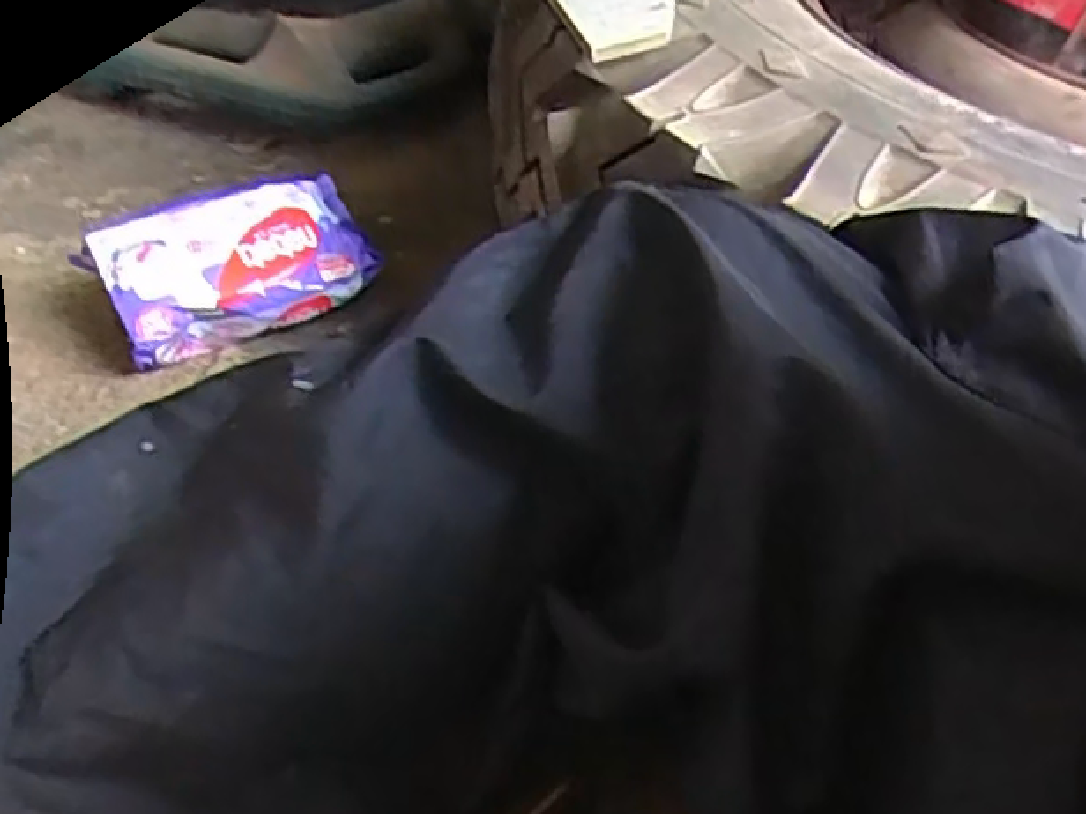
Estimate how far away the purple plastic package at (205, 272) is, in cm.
62.3
